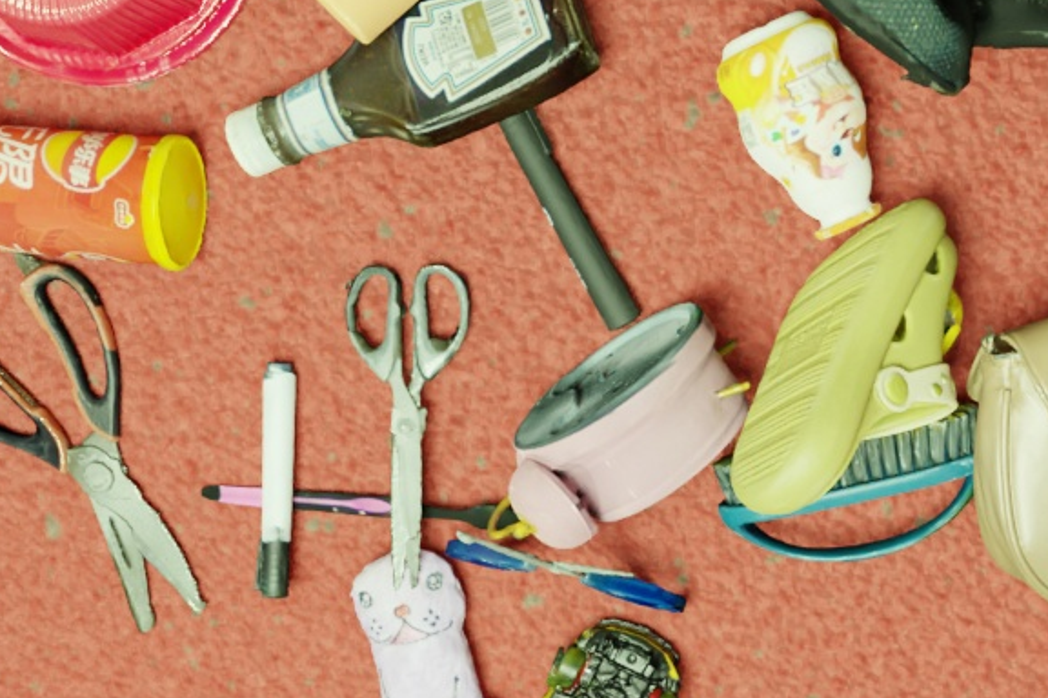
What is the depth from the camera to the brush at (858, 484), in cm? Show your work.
Opposite edges: (721, 519), (973, 461)
True size parallel to the image plane ≈ 13.4 cm
Size in the image = √((973 − 721)² + (519 − 461)²) = 259 px
Focal length ≈ 1670 px
Depth = focal length × true size / size in the image = 1670 × 13.4 / 259 = 86.4 cm
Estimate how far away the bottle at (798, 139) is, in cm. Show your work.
Opposite edges: (757, 27), (850, 230)
True size parallel to the image plane ≈ 11.2 cm
Size in the image = √((850 − 757)² + (230 − 27)²) = 223 px
Depth = focal length × true size / size in the image = 1670 × 11.2 / 223 = 83.9 cm
